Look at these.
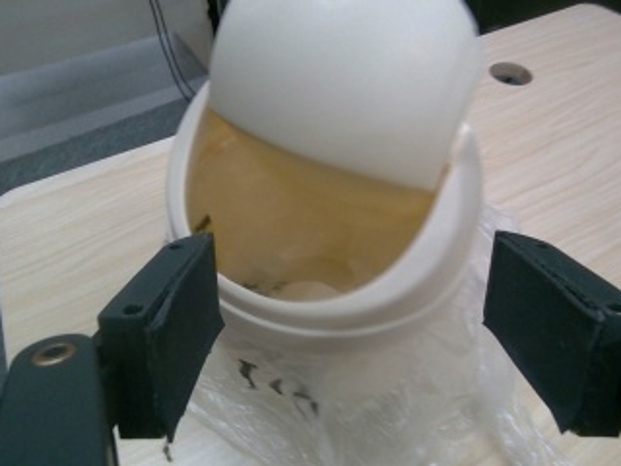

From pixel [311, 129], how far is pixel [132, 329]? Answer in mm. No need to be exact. About 84 mm.
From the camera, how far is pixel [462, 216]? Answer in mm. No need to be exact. Roughly 140 mm.
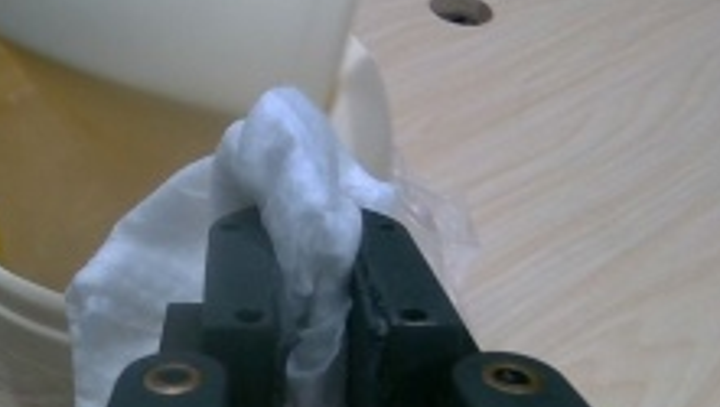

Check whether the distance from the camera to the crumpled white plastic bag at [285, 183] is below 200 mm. Yes
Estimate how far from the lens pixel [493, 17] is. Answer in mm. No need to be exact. It's roughly 568 mm from the lens.
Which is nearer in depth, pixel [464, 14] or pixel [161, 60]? Pixel [161, 60] is closest.
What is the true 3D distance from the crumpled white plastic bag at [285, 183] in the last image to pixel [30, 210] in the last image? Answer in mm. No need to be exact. approx 164 mm
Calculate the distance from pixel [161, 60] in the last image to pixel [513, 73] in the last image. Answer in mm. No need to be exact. Straight line: 401 mm.
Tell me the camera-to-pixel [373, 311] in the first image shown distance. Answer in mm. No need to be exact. That's 139 mm.
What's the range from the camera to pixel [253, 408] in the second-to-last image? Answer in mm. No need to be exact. Roughly 204 mm.
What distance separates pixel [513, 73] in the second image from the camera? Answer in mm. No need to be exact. 516 mm, roughly.
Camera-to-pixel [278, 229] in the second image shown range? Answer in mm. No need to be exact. 96 mm or so.
